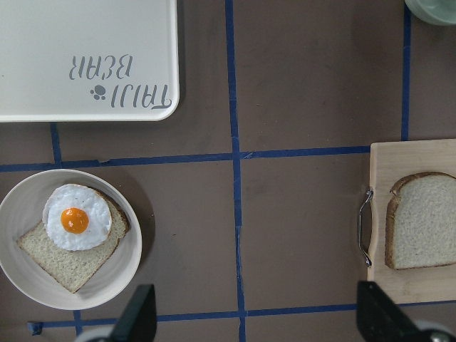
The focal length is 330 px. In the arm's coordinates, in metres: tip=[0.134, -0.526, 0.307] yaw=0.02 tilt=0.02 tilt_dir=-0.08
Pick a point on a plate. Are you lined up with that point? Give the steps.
Plate: pixel (21, 208)
Going straight down, the gripper lands at: (234, 191)
Offset right in the picture ≈ -0.293 m
Offset up in the picture ≈ -0.014 m
Picture right, in the arm's axes = (cos(yaw), sin(yaw)) = (cos(0.02), sin(0.02)) = (1.000, 0.020)
Picture up, in the arm's axes = (-sin(yaw), cos(yaw)) = (-0.020, 1.000)
Move = offset right * picture right + offset up * picture up = -0.293 * (1.000, 0.020) + (-0.014) * (-0.020, 1.000) = (-0.293, -0.020) m
Target = tip + move = (0.134, -0.526) + (-0.293, -0.020) = (-0.159, -0.546) m
Length of the move = sqrt((-0.293)^2 + (-0.020)^2) = 0.294 m
Lined up (within 0.02 m)? 0.294 >= 0.02, so no
